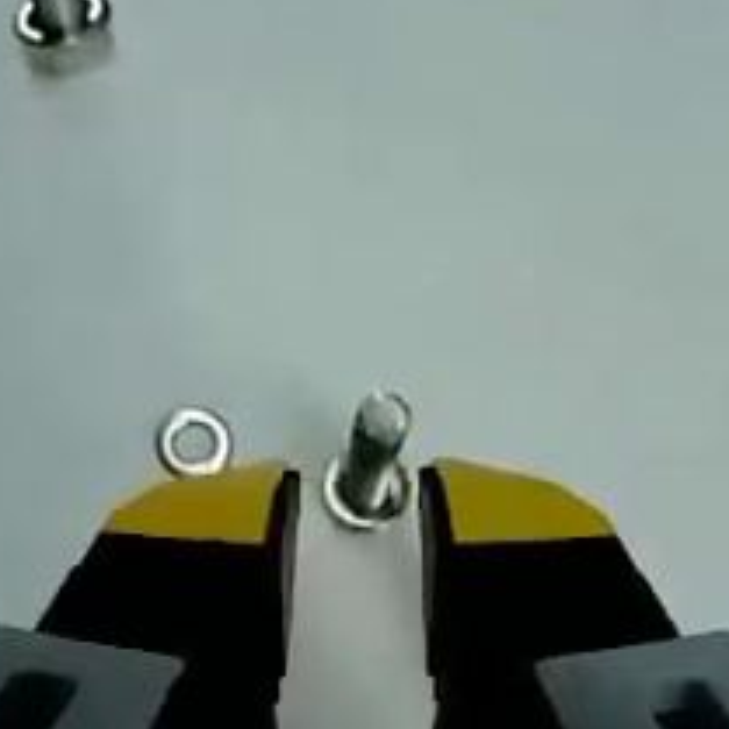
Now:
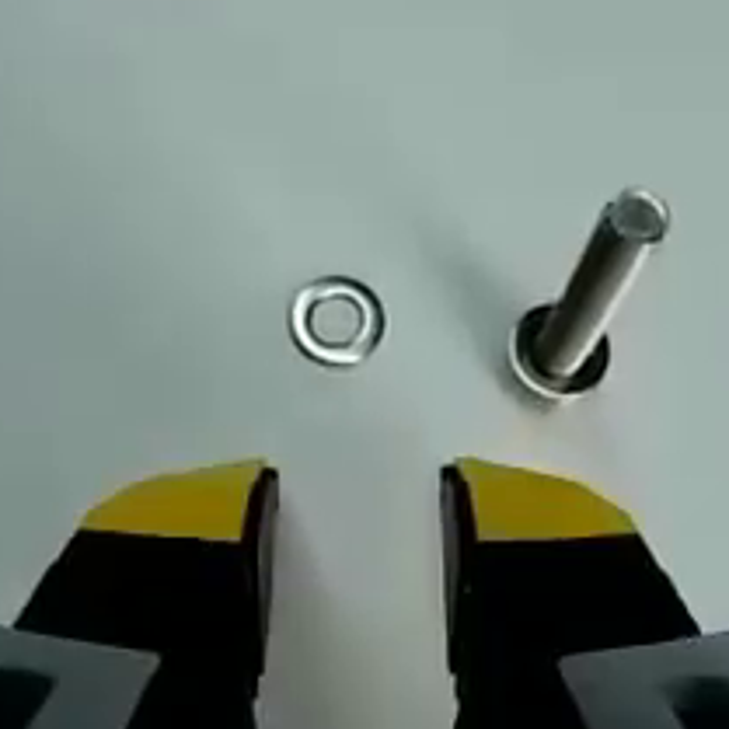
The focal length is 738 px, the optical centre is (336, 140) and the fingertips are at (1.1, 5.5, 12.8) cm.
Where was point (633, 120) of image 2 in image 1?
[521, 262]
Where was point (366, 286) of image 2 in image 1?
[221, 418]
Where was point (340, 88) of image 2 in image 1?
[222, 239]
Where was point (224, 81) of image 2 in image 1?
[125, 225]
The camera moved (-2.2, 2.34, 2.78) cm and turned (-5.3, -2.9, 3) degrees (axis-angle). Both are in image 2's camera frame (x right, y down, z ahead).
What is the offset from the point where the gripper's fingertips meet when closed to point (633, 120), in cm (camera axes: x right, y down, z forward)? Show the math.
Match in image 1: (521, 262)
Lens distortion: too large to triangulate
Estimated depth ≈ 17.2 cm
Right of the camera ≈ 7.3 cm
Down from the camera ≈ -0.5 cm
Offset = (right, down, depth) - fingertips = (7.3, -0.5, 17.2) - (1.1, 5.5, 12.8) = (6.2, -6.0, 4.4) cm
Between the fingers? no
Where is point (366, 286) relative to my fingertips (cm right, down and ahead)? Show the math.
Match in image 1: (221, 418)
Lens distortion: noticeable, but triangulation still works here
Corrected for the turn = (221, 418) rotated by (5.3, 2.9, -3) degrees = (274, 345)
Disparity in x = 274 - 366 = -92 px
Pixels from centre = 274 - 336 = -62 px
Depth = (focal length * move right - pixels from centre * move ahead) / disparity = (738 * (-2.2) - (-62) * 2.78) / (-92) = (-1623.6 - (-172.36)) / (-92) = -1451.24 / (-92) = 15.8 cm
Right of the camera = (x - centre x) * depth / focal length = (366 - 336) * 15.8 / 738 = 0.6 cm
Down from the camera = (y - centre y) * depth / focal length = (286 - 140) * 15.8 / 738 = 3.1 cm
Offset = (right, down, depth) - fingertips = (0.6, 3.1, 15.8) - (1.1, 5.5, 12.8) = (-0.5, -2.4, 3.0) cm
Between the fingers? no
